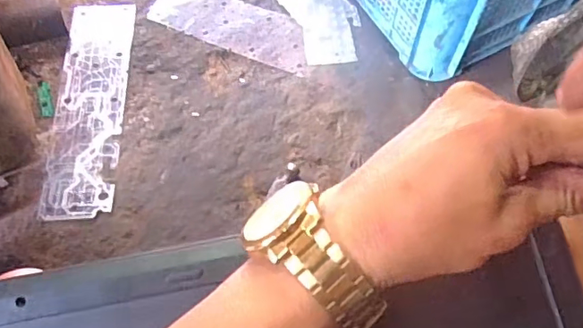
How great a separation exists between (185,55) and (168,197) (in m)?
0.26

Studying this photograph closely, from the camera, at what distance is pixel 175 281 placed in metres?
0.29

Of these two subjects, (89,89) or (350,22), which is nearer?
(89,89)

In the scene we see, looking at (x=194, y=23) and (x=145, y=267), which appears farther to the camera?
(x=194, y=23)

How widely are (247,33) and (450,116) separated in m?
0.77

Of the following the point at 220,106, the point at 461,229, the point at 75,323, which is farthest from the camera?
the point at 220,106

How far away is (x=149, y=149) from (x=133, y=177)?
52 mm

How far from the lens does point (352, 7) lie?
98.1 centimetres

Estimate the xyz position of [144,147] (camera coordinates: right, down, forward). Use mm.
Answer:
(-236, -26, 845)

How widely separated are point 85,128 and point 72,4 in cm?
25.5

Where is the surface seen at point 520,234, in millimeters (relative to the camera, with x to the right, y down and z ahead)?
(96, 29, 225)

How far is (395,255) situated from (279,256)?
49mm

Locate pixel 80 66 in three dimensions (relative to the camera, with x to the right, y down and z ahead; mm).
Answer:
(-360, -167, 890)

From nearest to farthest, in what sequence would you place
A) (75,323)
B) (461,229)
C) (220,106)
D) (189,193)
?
1. (461,229)
2. (75,323)
3. (189,193)
4. (220,106)

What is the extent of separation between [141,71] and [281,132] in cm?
26.3

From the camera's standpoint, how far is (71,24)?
3.005 feet

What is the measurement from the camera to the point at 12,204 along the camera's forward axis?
0.81 meters

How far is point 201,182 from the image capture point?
32.61 inches

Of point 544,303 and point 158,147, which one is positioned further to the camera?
point 158,147

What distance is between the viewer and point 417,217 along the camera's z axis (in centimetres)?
21.8

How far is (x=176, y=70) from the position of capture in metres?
0.91

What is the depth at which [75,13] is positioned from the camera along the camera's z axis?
0.93m

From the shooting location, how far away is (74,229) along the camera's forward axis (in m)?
0.78
